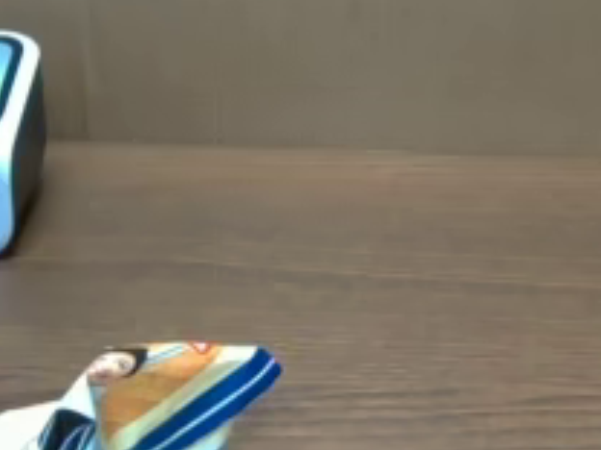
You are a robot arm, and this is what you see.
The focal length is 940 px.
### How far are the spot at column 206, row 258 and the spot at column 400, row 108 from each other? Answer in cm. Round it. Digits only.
19

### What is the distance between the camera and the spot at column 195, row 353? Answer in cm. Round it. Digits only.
33

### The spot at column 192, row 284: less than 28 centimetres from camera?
No

